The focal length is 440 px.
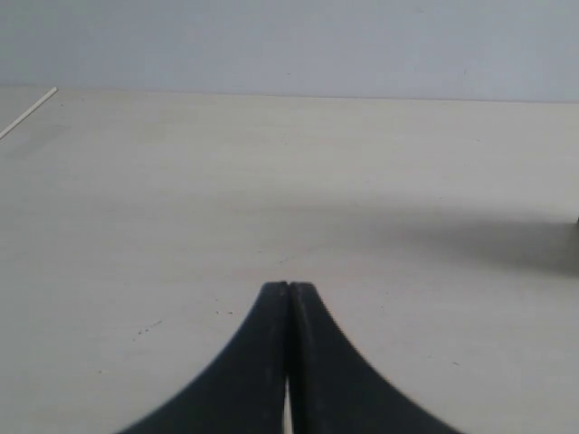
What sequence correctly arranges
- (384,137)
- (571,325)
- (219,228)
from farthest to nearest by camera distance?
(384,137)
(219,228)
(571,325)

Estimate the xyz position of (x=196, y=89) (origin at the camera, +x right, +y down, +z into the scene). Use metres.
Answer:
(-0.138, -0.162, 0.677)

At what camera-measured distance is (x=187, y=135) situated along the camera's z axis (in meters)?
0.566

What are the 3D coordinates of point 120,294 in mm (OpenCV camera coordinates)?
(-130, 76, 350)

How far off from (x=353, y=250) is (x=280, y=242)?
6.6 cm

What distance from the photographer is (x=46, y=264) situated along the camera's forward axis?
0.376m

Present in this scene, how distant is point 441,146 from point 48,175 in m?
0.454

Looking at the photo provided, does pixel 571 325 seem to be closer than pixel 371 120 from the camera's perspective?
Yes

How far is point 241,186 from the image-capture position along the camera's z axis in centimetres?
47.1

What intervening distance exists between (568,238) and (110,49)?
0.616 m

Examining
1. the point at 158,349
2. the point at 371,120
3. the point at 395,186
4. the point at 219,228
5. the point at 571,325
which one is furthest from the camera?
the point at 371,120

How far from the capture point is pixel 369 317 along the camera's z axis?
1.097ft

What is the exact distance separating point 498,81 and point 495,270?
38.0 cm

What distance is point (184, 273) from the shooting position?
0.368 metres

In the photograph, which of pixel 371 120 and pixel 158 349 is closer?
pixel 158 349

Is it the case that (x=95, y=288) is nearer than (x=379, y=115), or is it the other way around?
(x=95, y=288)

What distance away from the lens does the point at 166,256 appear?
0.385 metres

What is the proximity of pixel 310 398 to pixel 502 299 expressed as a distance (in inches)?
13.04

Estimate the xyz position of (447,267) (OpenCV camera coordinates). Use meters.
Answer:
(0.135, 0.060, 0.379)

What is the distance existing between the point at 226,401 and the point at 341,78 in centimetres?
63.1

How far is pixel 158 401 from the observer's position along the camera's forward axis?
0.280 m

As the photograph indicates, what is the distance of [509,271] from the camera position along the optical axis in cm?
37.6

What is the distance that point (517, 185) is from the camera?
481mm
